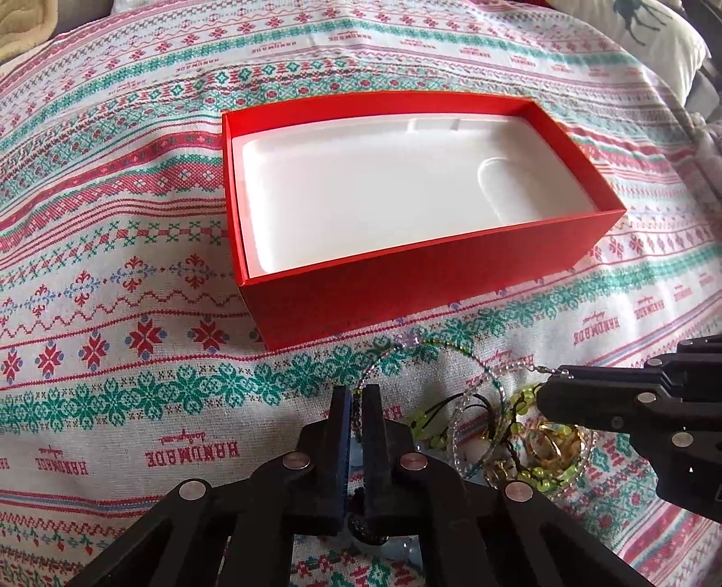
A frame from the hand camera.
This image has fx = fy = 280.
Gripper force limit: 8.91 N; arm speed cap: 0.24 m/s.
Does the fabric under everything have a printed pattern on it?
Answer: Yes, it does.
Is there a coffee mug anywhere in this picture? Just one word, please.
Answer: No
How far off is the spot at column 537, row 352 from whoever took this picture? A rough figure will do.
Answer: 14 centimetres.
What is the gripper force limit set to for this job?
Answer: The gripper force limit is set to 8.91 N.
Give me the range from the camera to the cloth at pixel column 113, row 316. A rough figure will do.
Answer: 12 centimetres.
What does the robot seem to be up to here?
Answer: It seems to be picking up beaded jewellery, perhaps to put it in the box.
